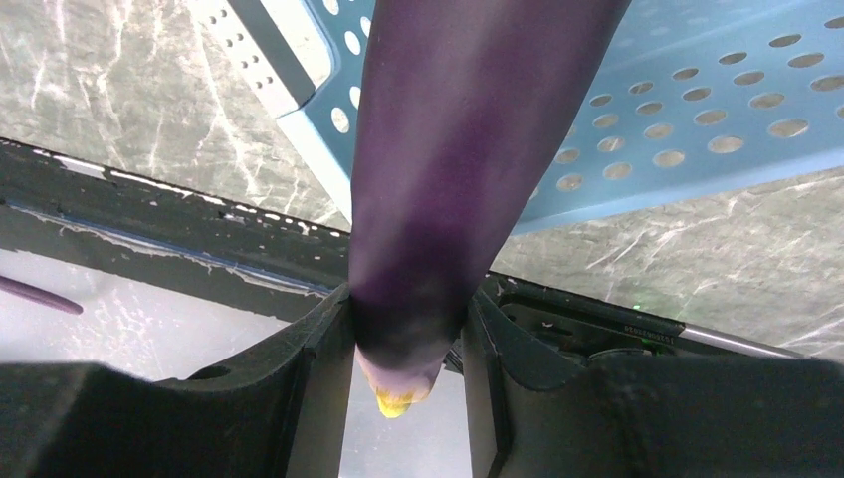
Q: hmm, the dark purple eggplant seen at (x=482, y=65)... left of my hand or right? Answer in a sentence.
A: To grasp the dark purple eggplant seen at (x=482, y=65), the jaws have to slide right.
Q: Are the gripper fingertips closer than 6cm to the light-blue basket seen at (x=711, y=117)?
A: No.
